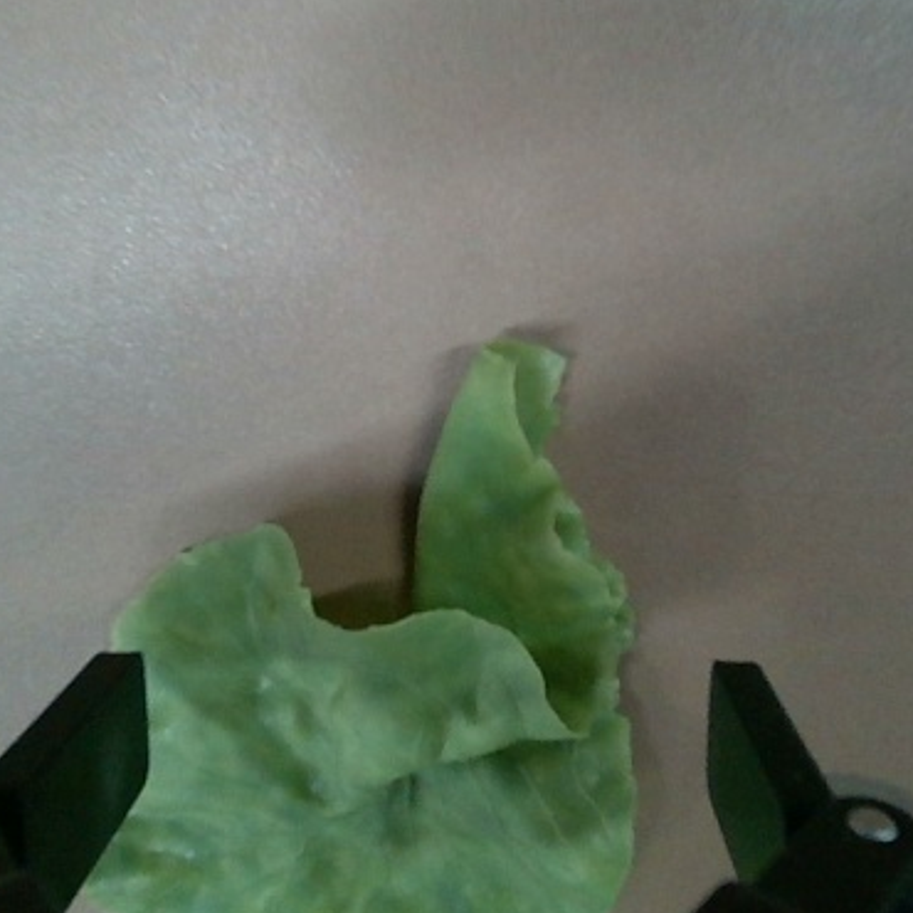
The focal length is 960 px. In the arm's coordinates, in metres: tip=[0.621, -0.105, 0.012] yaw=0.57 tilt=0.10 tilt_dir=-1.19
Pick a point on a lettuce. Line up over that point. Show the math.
Lettuce: at (408, 729)
Where the gripper would land: (428, 707)
Offset right in the picture: about -0.003 m
Offset up in the picture: about -0.003 m
Picture right, in the arm's axes = (cos(yaw), sin(yaw)) = (cos(0.57), sin(0.57)) = (0.842, 0.540)
Picture up, in the arm's axes = (-sin(yaw), cos(yaw)) = (-0.540, 0.842)
Move = offset right * picture right + offset up * picture up = -0.003 * (0.842, 0.540) + (-0.003) * (-0.540, 0.842) = (-0.001, -0.004) m
Goal = tip + move = (0.621, -0.105) + (-0.001, -0.004) = (0.620, -0.109) m
Length of the move = sqrt((-0.001)^2 + (-0.004)^2) = 0.004 m
Lined up before the move (within 0.02 m)? 0.004 < 0.02, so yes
